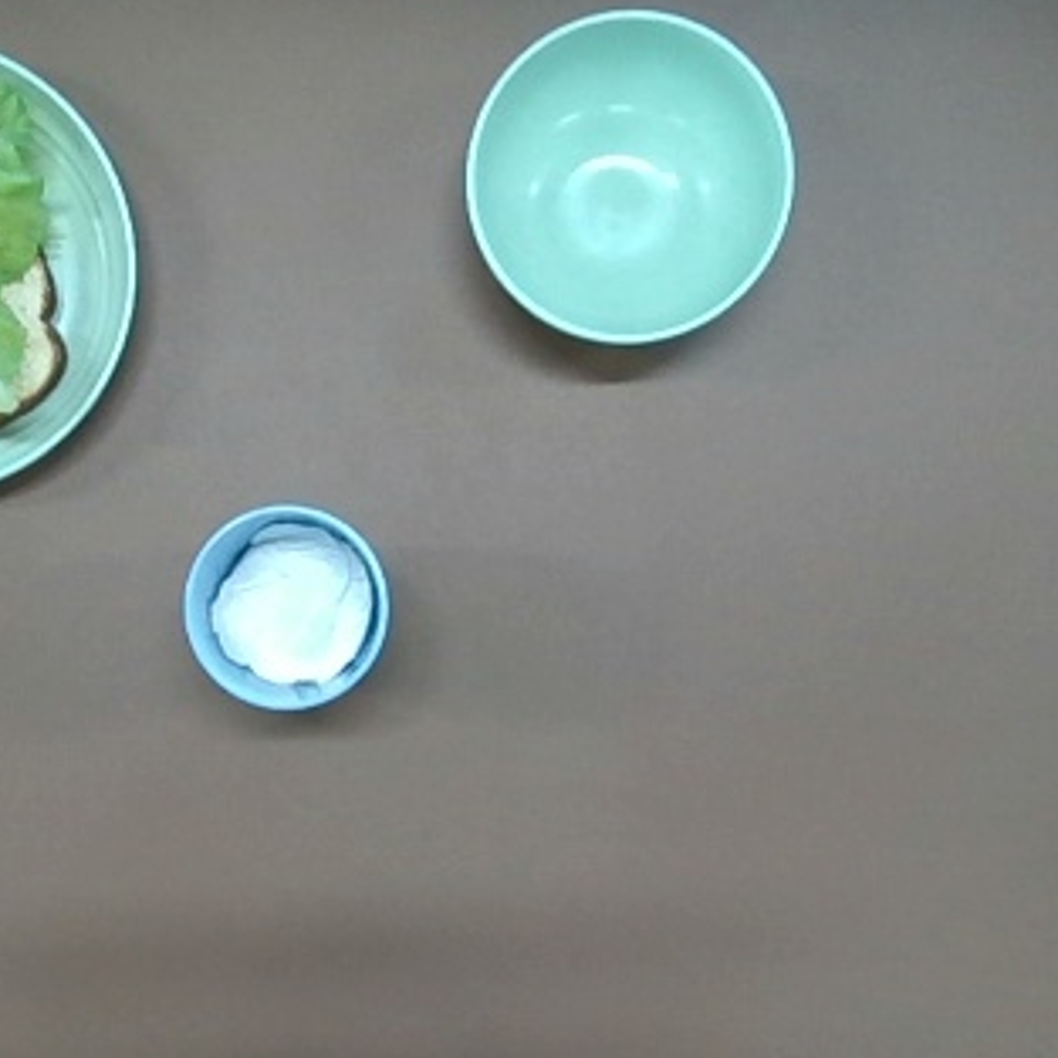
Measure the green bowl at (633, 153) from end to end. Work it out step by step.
Actual span: about 13.3 cm
Endpoints: (630, 11), (630, 343)
Span in the image = 343 - 11 = 332 px
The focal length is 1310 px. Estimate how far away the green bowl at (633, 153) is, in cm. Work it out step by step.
Depth = focal length * actual span / span in the image = 1310 * 13.3 / 332 = 52.5 cm
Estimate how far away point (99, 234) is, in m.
0.59
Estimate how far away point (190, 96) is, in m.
0.59
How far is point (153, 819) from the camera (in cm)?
61.9
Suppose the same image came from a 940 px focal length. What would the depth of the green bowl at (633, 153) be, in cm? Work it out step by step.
Depth = focal length * actual span / span in the image = 940 * 13.3 / 332 = 37.7 cm
